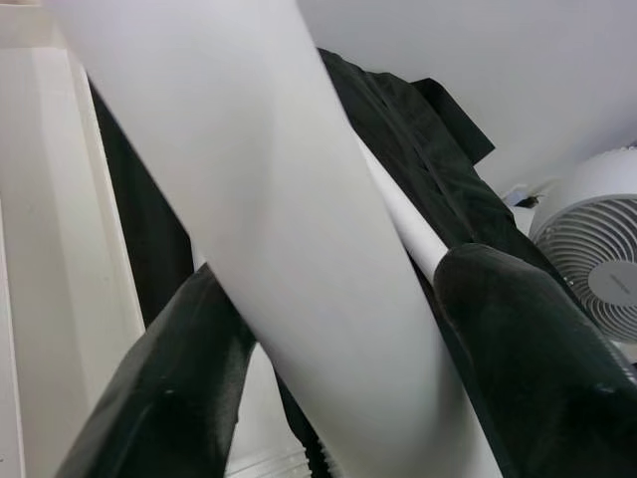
depth reading for point (464, 278) (cm):
8.0
3D distance between point (46, 136) and point (466, 403) (cm):
34.3
range to point (543, 338) (cm):
6.2
